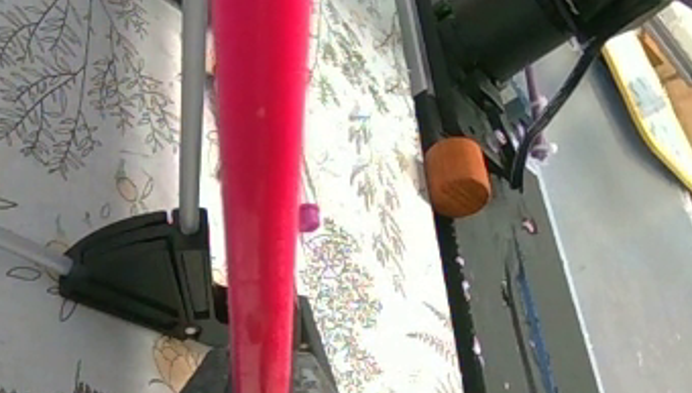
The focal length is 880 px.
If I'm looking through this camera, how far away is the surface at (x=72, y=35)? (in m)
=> approximately 0.282 meters
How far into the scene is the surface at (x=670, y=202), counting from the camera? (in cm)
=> approximately 90.8 centimeters
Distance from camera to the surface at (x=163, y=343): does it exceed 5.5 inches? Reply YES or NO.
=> YES
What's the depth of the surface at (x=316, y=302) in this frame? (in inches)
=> approximately 12.5 inches
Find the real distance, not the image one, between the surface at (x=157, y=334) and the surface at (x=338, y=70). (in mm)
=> approximately 225 millimeters
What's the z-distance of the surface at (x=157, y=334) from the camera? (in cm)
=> approximately 24.3 centimeters
